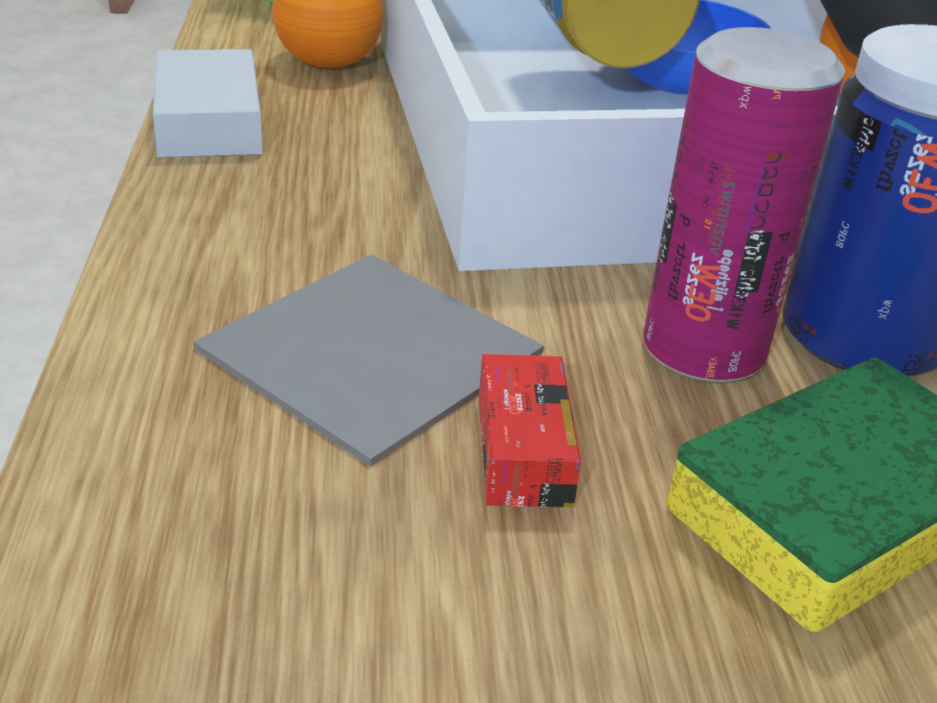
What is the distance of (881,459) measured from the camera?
378mm

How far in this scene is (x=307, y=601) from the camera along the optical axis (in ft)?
1.143

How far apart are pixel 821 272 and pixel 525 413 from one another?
5.83 inches

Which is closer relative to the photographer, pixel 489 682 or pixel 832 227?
pixel 489 682

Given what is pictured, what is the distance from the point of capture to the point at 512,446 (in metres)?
0.381

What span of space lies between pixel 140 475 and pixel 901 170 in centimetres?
30.0

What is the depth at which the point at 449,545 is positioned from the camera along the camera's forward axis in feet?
1.222

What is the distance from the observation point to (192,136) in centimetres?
58.8

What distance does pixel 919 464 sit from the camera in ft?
1.236

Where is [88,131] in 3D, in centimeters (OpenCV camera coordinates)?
(-73.5, -42.5, 213.7)

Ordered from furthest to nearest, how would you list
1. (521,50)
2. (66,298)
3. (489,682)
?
(66,298) → (521,50) → (489,682)

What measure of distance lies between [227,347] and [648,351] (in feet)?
0.572

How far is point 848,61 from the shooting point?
2.198ft

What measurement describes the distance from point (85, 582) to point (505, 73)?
46.7cm

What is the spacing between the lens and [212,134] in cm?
59.0

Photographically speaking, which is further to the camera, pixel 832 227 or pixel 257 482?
pixel 832 227

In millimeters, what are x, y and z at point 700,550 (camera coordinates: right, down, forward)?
(79, 68, 378)
